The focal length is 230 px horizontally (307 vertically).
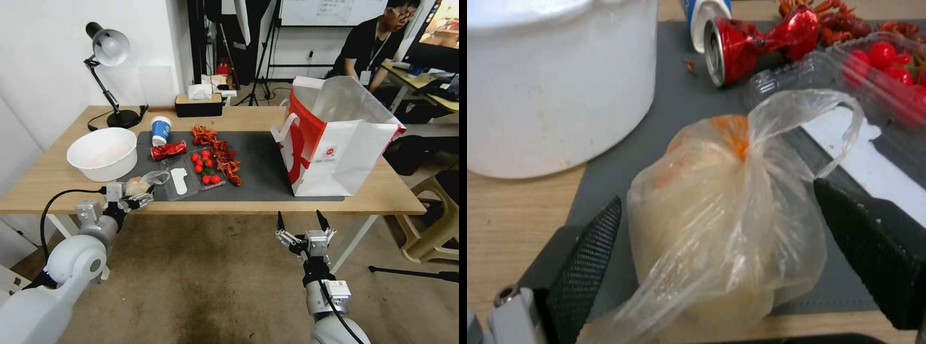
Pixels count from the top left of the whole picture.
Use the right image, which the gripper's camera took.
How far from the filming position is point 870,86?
0.223 meters

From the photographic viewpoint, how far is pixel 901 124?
0.201 meters

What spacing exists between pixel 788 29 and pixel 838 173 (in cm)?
14.6

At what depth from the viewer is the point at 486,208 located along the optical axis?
17.8cm

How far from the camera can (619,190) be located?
181 mm

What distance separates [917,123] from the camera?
195mm

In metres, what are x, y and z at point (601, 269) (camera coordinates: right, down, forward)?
(-0.040, 0.030, 0.098)

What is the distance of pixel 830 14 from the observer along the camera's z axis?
0.347 m

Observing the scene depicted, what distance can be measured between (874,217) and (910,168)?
142mm

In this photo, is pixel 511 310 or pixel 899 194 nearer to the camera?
pixel 511 310

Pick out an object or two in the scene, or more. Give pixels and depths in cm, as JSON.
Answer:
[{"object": "dark grey rectangular mat", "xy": [678, 91], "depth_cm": 26.9}]

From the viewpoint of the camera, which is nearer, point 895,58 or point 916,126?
point 916,126

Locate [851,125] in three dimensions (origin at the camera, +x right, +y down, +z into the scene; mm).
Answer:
(135, -33, 201)

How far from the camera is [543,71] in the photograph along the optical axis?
0.144m

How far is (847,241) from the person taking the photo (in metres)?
0.093

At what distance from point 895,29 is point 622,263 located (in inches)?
15.62

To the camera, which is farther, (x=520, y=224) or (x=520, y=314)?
(x=520, y=224)

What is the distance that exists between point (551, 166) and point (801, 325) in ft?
0.642
